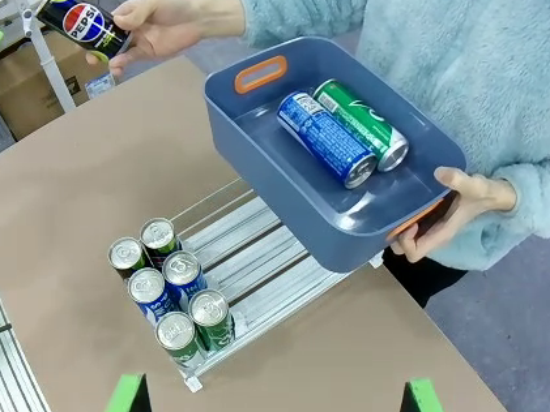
Query: what depth is the spot at 527,150 at
Result: 52.9 cm
Query: Measure how far the spot at 527,150 and the spot at 438,146 are from each other.
Result: 12.1 cm
Query: I need to know: is the spot at 265,189 over 100 cm from the camera? Reply YES or NO.
Result: NO
Query: Let me check the distance from the spot at 166,73 to the spot at 265,189.
Result: 63.3 cm
Query: Which is the far one, the spot at 166,73 or the spot at 126,217?
Result: the spot at 166,73
Query: which is deeper the spot at 438,146 or the spot at 495,337
Result: the spot at 495,337
